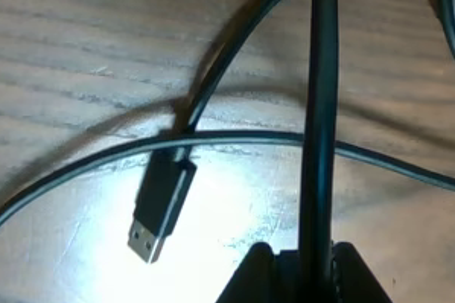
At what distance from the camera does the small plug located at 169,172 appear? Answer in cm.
16.7 cm
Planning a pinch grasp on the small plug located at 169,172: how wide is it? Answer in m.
0.015 m
